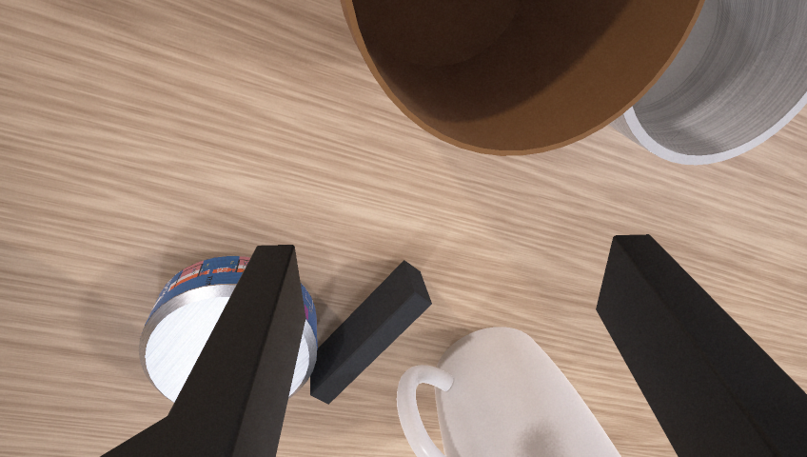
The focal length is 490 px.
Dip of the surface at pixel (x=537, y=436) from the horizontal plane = 90°
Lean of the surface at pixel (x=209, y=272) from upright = 0°
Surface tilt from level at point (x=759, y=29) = 84°
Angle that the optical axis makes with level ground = 61°
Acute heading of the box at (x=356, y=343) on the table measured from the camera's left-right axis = 47°
